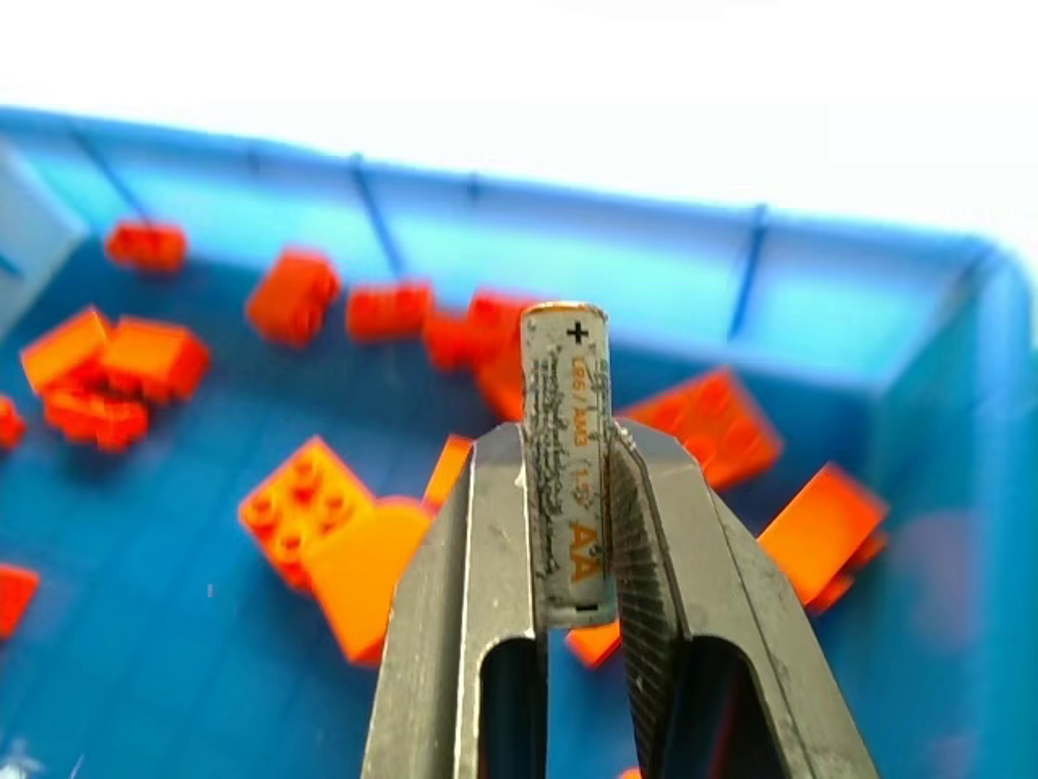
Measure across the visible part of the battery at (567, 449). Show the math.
Real size ≈ 4.7 cm
Opposite edges: (566, 302), (569, 627)
Size in pixels = √((569 - 566)² + (627 - 302)²) = 325 px
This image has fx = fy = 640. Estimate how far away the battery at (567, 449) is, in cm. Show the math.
Depth = focal length · real size / size in pixels = 640 · 4.7 / 325 = 9.3 cm
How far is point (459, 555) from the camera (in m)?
0.07
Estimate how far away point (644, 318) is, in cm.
20.3
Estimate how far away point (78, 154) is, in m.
0.23
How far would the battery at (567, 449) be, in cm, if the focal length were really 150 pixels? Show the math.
Depth = focal length · real size / size in pixels = 150 · 4.7 / 325 = 2.2 cm
